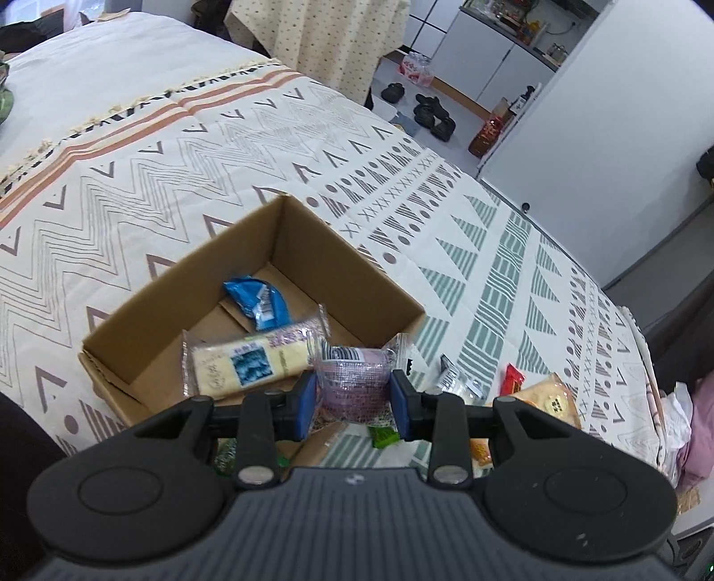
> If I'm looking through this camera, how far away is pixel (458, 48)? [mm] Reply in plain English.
The camera sees pixel (458, 48) at a depth of 1900 mm.
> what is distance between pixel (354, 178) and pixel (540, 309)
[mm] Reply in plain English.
The distance separating pixel (354, 178) and pixel (540, 309) is roughly 355 mm.
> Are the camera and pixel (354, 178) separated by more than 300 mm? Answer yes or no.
yes
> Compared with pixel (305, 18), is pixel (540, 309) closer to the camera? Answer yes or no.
yes
